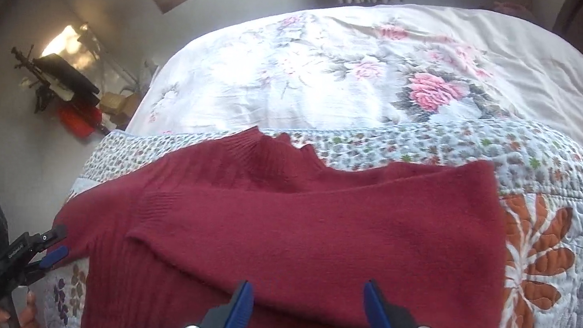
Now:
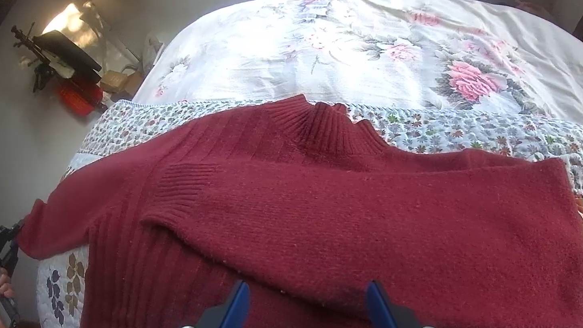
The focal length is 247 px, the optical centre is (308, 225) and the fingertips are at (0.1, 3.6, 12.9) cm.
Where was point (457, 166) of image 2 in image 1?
[379, 180]
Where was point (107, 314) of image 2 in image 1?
[105, 316]
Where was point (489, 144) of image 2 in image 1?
[419, 154]
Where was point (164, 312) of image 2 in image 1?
[147, 318]
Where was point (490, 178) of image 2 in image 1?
[400, 188]
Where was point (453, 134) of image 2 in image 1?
[387, 149]
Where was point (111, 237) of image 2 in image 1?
[106, 250]
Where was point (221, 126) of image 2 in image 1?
[188, 158]
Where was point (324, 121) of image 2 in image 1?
[266, 151]
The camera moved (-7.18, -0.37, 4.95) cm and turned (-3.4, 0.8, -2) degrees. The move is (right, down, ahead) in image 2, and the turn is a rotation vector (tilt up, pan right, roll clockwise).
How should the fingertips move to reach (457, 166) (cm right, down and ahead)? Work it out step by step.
In image 1: (379, 180)
Lens distortion: too large to triangulate
Depth ≈ 20.4 cm
Right of the camera ≈ 14.5 cm
Down from the camera ≈ -5.8 cm
Offset = (right, down, depth) − fingertips = (14.5, -5.8, 20.4) − (0.1, 3.6, 12.9) = (14.4, -9.4, 7.5) cm
Would the fingertips close on that exact spot? no
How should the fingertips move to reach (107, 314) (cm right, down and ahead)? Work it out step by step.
In image 1: (105, 316)
Lens distortion: too large to triangulate
Depth ≈ 20.1 cm
Right of the camera ≈ -23.4 cm
Down from the camera ≈ 10.4 cm
Offset = (right, down, depth) − fingertips = (-23.4, 10.4, 20.1) − (0.1, 3.6, 12.9) = (-23.5, 6.8, 7.2) cm
Would the fingertips close on that exact spot? no
